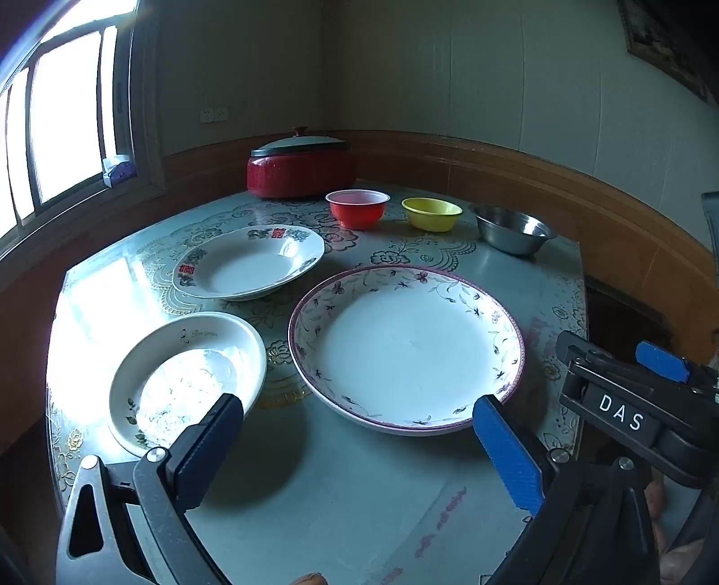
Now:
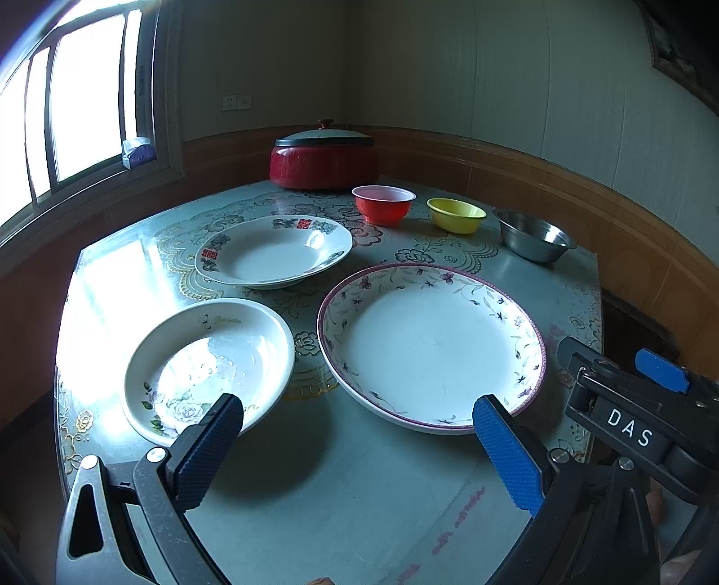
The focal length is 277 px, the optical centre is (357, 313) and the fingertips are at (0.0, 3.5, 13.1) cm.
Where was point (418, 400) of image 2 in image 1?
[392, 403]
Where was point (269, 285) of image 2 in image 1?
[244, 297]
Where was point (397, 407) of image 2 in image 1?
[370, 411]
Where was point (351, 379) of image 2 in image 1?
[324, 385]
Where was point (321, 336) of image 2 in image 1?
[292, 344]
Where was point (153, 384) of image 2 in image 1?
[137, 400]
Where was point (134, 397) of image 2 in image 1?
[119, 413]
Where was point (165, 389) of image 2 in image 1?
[147, 403]
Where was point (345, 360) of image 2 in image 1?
[318, 367]
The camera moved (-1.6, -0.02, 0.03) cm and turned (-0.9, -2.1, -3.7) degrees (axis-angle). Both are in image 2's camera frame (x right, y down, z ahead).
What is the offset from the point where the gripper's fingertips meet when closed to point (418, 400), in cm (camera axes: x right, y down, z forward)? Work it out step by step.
In image 1: (392, 403)
Lens distortion: too large to triangulate
Estimated depth ≈ 19.5 cm
Right of the camera ≈ 4.6 cm
Down from the camera ≈ 6.5 cm
Offset = (right, down, depth) − fingertips = (4.6, 6.5, 19.5) − (0.0, 3.5, 13.1) = (4.6, 3.0, 6.4) cm
Would the fingertips close on that exact spot? no
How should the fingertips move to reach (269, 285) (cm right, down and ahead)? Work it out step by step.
In image 1: (244, 297)
Lens distortion: too large to triangulate
Estimated depth ≈ 30.0 cm
Right of the camera ≈ -9.9 cm
Down from the camera ≈ -3.1 cm
Offset = (right, down, depth) − fingertips = (-9.9, -3.1, 30.0) − (0.0, 3.5, 13.1) = (-9.9, -6.6, 16.9) cm
Would the fingertips close on that exact spot? no
